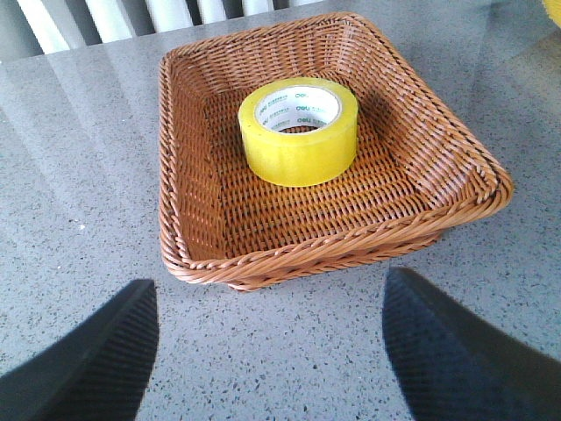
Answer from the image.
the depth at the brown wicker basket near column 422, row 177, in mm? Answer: 367 mm or so.
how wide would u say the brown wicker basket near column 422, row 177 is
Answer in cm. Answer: I'd put it at 23.9 cm.
